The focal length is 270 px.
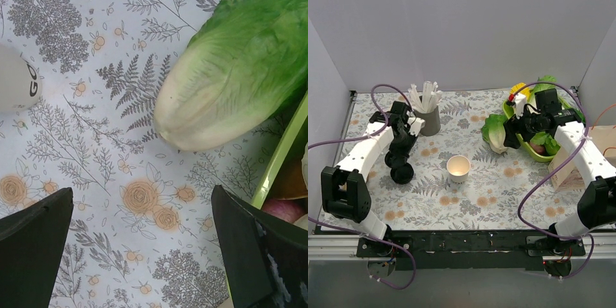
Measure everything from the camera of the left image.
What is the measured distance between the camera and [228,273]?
12.1 centimetres

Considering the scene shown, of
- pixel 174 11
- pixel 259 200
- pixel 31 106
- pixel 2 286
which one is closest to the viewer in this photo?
pixel 2 286

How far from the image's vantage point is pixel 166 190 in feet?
1.066

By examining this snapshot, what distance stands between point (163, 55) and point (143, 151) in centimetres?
11.6

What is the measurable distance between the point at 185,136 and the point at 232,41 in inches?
3.48

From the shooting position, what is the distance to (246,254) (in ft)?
0.330

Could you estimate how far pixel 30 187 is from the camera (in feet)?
1.117

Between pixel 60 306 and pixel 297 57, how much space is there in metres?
0.397

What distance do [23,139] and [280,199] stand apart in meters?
0.309

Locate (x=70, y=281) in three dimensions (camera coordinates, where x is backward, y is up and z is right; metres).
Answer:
(-0.345, -0.171, -0.111)

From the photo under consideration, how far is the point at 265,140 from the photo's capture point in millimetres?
311

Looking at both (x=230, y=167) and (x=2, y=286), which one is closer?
(x=2, y=286)

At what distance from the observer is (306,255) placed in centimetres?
6.4

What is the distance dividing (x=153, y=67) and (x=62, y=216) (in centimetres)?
23.5

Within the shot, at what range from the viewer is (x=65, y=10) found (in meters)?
0.321

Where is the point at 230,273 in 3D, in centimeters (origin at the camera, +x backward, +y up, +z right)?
(-11.8, -5.3, 3.4)

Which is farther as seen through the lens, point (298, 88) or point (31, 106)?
point (31, 106)

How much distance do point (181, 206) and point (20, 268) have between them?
25.4cm

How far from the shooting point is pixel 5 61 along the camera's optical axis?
245 millimetres

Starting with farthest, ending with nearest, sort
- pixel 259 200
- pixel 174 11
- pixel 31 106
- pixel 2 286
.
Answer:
pixel 31 106
pixel 174 11
pixel 259 200
pixel 2 286

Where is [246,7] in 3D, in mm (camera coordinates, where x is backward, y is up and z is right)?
(-237, 129, 81)

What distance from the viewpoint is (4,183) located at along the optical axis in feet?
1.126

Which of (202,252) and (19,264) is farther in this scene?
(202,252)
